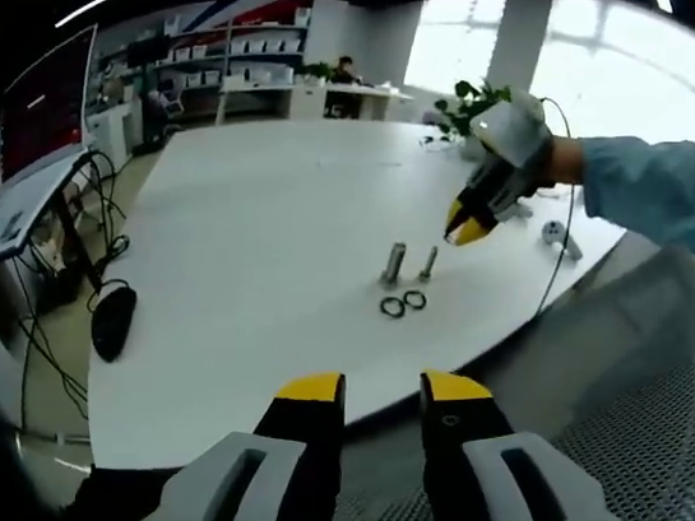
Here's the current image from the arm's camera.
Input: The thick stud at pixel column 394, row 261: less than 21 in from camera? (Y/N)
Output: Y
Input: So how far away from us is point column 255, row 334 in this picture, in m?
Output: 0.298 m or so.
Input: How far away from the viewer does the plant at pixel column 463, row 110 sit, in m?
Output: Around 0.908 m.
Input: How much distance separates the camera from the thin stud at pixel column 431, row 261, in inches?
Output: Approximately 15.0 in.
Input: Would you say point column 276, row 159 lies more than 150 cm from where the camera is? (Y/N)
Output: N
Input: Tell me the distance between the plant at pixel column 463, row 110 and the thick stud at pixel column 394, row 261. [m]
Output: Best guess: 0.923 m.
